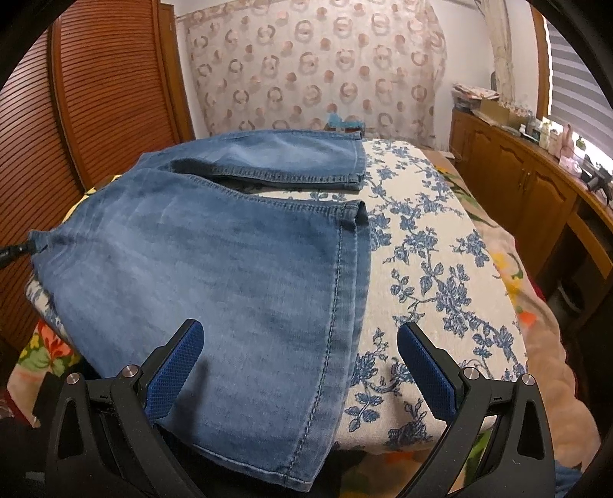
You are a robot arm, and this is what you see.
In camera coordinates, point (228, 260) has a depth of 19.0 cm.
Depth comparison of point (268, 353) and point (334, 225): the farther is point (334, 225).
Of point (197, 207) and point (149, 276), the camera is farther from point (197, 207).
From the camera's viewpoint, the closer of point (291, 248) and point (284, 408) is point (284, 408).
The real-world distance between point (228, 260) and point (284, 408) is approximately 12.5 cm.
